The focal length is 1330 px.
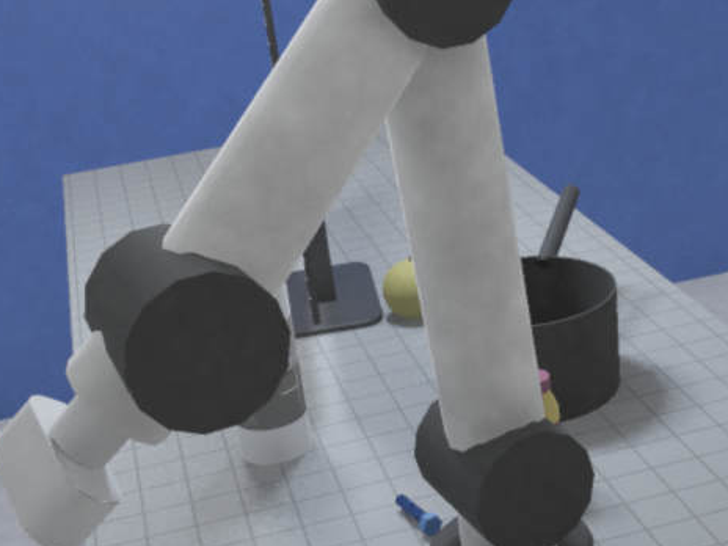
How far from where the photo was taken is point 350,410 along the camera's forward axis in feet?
4.825

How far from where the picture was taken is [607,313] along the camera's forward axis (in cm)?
137.5

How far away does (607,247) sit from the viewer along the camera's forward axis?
182.9 centimetres

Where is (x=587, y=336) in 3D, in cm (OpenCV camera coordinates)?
(23.0, 6.5, 135.7)

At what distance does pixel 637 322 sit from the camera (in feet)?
5.197

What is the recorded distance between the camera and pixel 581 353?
1358 mm

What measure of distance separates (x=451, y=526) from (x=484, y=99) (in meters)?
0.403

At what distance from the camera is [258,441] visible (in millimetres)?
1372

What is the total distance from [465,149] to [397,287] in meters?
0.708

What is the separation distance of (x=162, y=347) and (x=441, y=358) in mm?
283

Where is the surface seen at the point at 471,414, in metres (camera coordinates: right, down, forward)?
(0.084, 0.111, 1.034)

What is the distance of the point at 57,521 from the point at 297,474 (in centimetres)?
50.6

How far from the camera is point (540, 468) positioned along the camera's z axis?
103.7 cm

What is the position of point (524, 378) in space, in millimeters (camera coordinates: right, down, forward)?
(125, 83, 1032)

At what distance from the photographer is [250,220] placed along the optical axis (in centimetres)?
85.3

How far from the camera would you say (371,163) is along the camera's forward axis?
92.82 inches
